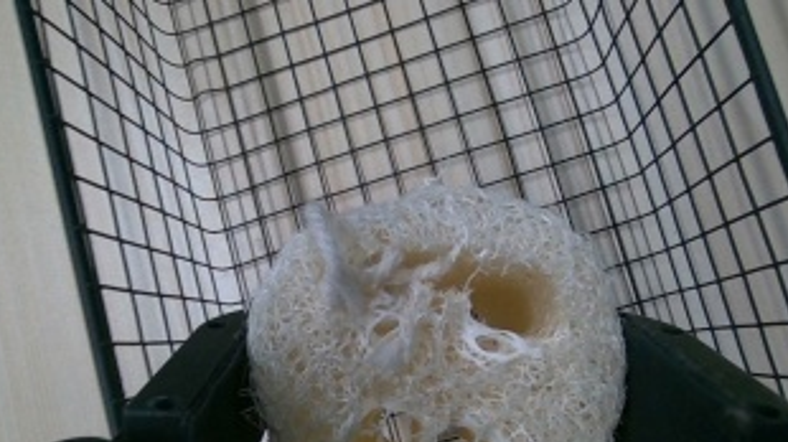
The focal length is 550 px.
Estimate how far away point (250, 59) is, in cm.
20.2
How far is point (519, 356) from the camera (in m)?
0.078
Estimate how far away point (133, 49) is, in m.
0.210
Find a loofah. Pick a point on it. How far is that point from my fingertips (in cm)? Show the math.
Where the fingertips would meet: pixel (424, 336), depth ≈ 11.2 cm
Loofah: pixel (435, 341), depth ≈ 7.8 cm
Ahead = object depth - fingertip depth = 7.8 - 11.2 = -3.4 cm
Right of the fingertips ≈ -0.1 cm
Down from the fingertips ≈ -0.1 cm
Total distance = sqrt(ahead^2 + right^2 + down^2) = sqrt((-3.4)^2 + (-0.1)^2 + (-0.1)^2) = 3.4 cm
